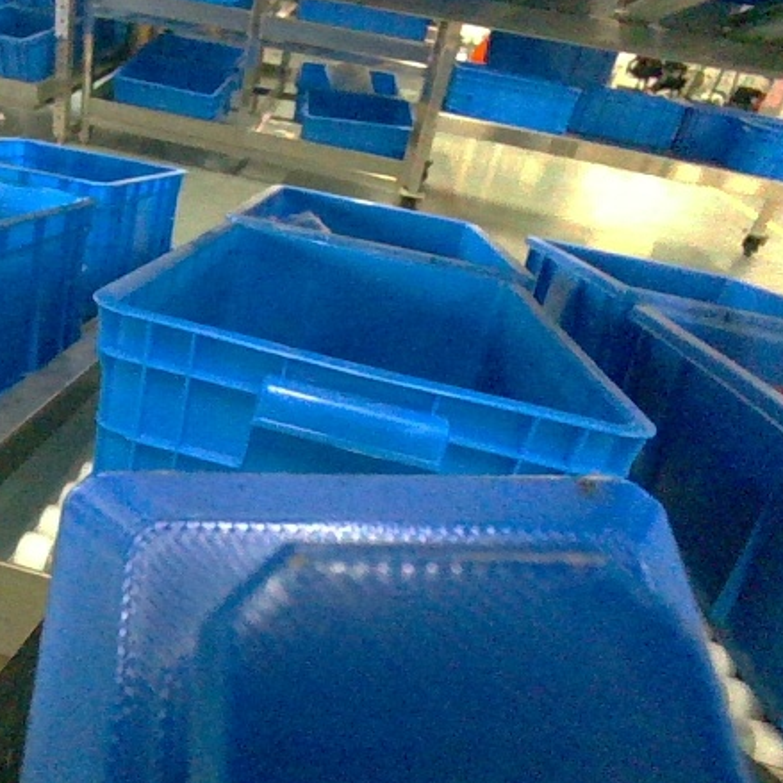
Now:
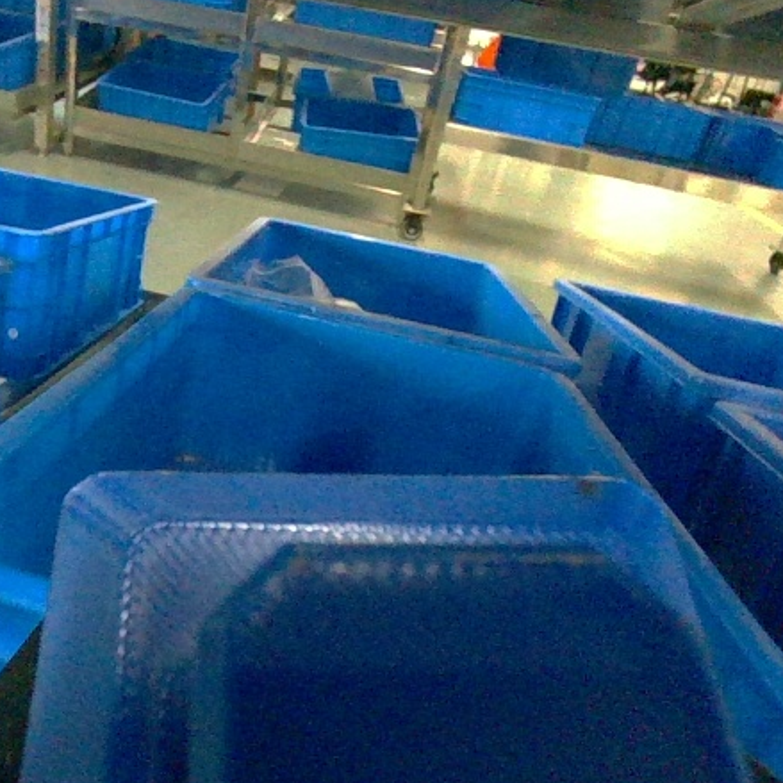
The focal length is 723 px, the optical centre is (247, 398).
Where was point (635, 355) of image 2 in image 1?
[583, 282]
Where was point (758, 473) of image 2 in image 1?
[660, 348]
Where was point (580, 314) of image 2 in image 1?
[545, 260]
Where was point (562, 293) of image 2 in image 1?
[532, 247]
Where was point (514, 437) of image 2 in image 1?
[482, 335]
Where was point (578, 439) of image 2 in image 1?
[524, 319]
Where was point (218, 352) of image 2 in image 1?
[252, 272]
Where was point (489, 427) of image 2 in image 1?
[463, 327]
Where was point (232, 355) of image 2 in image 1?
[263, 275]
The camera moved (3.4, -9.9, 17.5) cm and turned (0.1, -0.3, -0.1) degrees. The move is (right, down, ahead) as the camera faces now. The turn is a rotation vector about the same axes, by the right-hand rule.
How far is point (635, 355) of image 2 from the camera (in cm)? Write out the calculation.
In image 1: (583, 282)
Lens distortion: small
With the camera's turn undone = (583, 282) rotated by (-0.1, 0.3, 0.1) degrees = (588, 284)
Shift in y = 284 - 355 = -71 px
Pixels from centre = 284 - 398 = -114 px
Depth = (focal length · move down - pixels from centre · move ahead) / shift = (723 · (-9.9) - (-114) · 17.5) / (-71) = (-7157.7 - (-1995)) / (-71) = -5162.7 / (-71) = 72.7 cm
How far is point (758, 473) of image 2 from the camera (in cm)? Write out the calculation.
In image 1: (660, 348)
Lens distortion: small
With the camera's turn undone = (660, 348) rotated by (-0.1, 0.3, 0.1) degrees = (665, 350)
Shift in y = 350 - 473 = -123 px
Pixels from centre = 350 - 398 = -48 px
Depth = (focal length · move down - pixels from centre · move ahead) / shift = (723 · (-9.9) - (-48) · 17.5) / (-123) = (-7157.7 - (-840)) / (-123) = -6317.7 / (-123) = 51.4 cm
